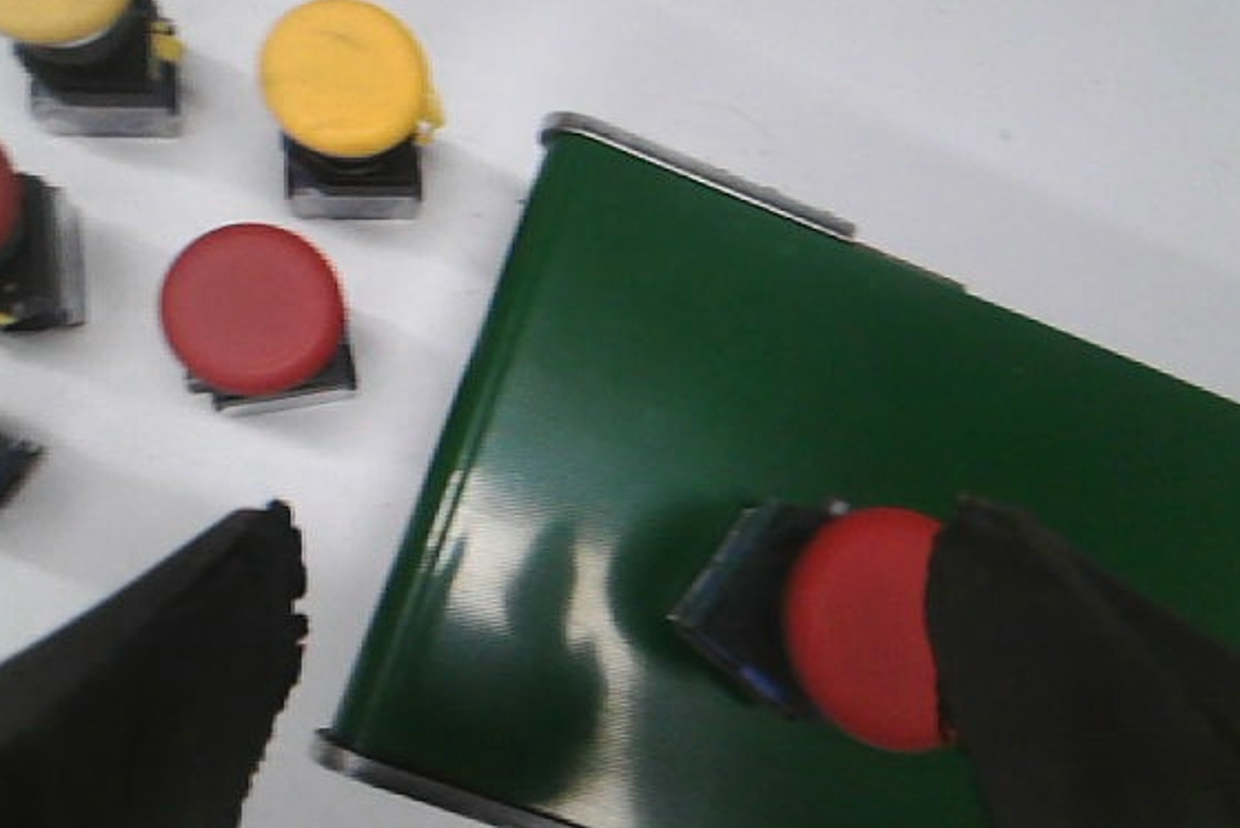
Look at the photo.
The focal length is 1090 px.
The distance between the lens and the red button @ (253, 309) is 23.6 cm.
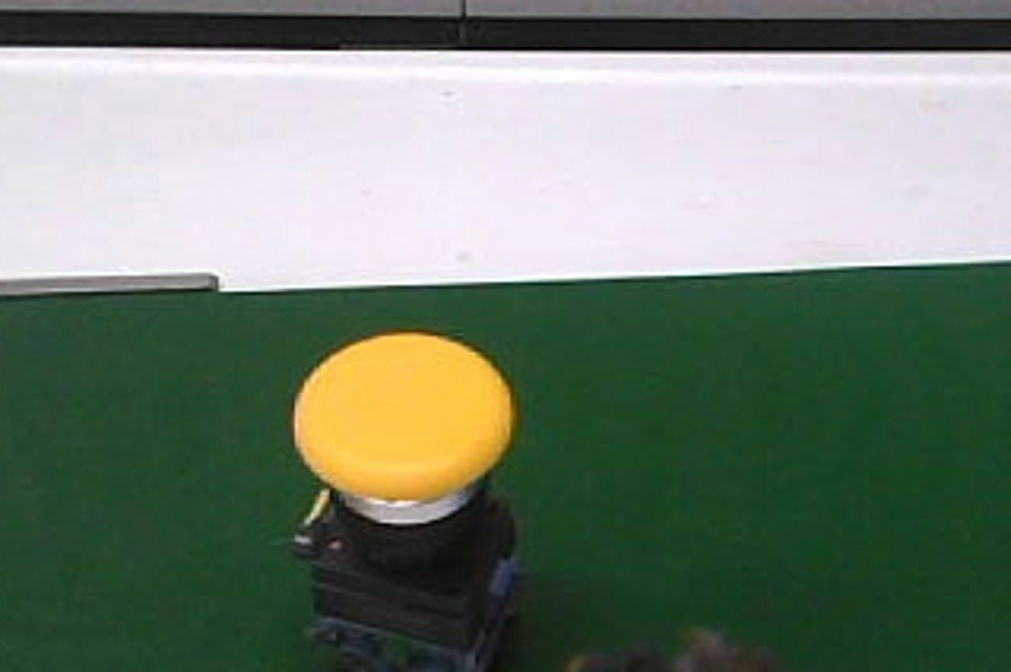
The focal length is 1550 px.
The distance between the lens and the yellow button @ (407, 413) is 27.7 cm.
